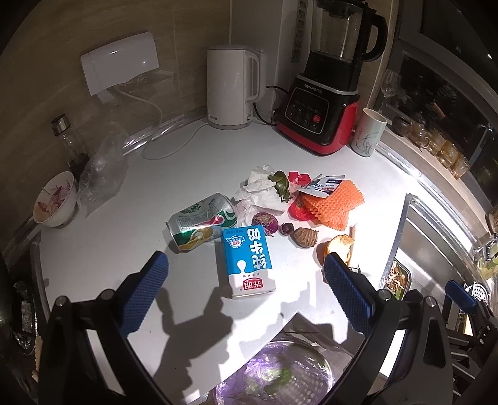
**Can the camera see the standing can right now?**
no

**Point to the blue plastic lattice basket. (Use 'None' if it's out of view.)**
None

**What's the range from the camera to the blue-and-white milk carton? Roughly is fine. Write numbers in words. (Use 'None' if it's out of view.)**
twenty-six centimetres

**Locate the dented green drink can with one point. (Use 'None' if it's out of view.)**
(200, 220)

